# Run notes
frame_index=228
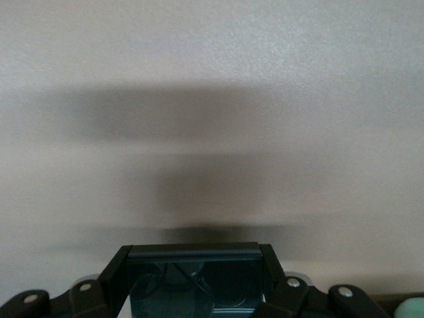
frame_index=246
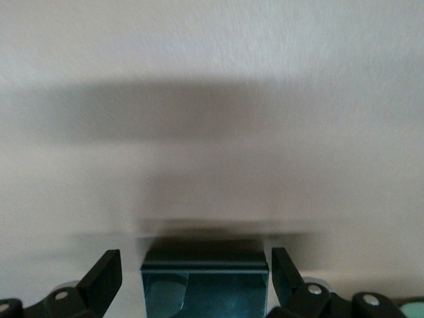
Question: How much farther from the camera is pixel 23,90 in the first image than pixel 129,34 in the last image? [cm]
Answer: 2.2 cm

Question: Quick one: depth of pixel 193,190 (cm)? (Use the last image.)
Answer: 14.2 cm

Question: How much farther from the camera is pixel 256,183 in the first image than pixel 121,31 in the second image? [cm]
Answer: 3.5 cm

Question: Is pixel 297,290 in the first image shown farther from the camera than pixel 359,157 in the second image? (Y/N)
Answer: N

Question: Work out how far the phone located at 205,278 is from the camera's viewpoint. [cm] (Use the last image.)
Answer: 14.3 cm

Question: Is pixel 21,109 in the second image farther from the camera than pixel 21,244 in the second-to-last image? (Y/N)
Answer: N

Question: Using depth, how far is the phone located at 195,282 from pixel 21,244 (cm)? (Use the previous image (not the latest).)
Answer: 12.4 cm

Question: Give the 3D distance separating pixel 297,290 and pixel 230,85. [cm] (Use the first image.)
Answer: 10.3 cm

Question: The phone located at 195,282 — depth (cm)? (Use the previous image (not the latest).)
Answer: 13.7 cm

